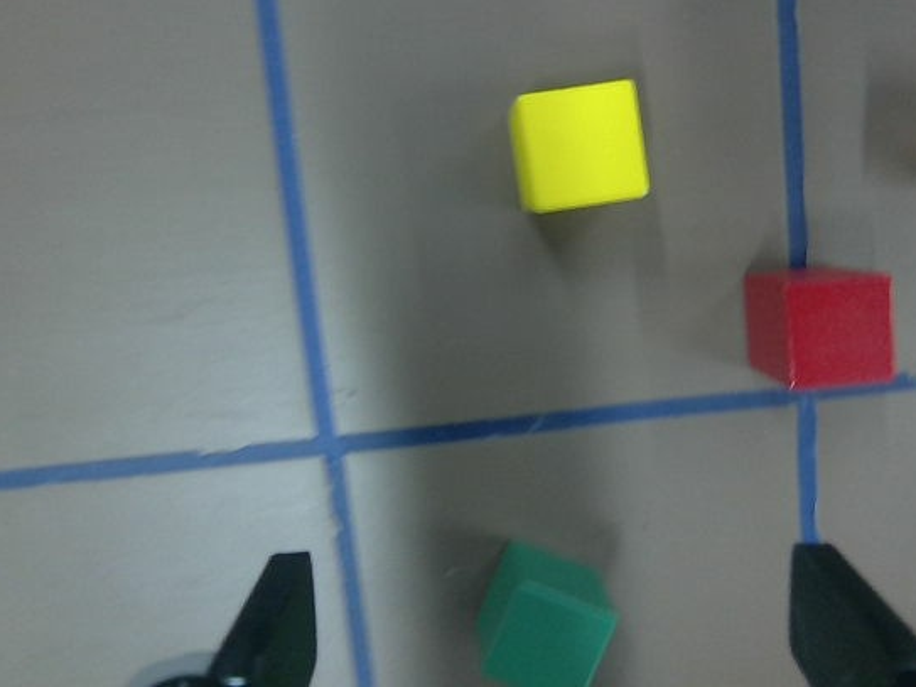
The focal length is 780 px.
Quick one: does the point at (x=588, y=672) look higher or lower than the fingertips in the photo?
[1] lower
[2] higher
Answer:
[1] lower
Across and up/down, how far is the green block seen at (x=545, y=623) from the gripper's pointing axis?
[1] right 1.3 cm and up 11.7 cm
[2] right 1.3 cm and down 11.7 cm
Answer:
[2] right 1.3 cm and down 11.7 cm
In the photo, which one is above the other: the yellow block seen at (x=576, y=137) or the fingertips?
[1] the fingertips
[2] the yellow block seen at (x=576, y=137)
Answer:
[2] the yellow block seen at (x=576, y=137)
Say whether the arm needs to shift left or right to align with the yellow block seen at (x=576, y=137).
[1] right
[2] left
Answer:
[1] right
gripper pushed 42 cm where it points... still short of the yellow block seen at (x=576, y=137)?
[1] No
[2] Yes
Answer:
[1] No
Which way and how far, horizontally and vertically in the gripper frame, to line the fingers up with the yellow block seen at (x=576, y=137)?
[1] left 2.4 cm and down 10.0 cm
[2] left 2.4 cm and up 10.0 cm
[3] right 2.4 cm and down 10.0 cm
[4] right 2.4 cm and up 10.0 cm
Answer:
[4] right 2.4 cm and up 10.0 cm
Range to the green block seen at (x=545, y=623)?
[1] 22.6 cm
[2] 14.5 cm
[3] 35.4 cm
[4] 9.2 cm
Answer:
[3] 35.4 cm
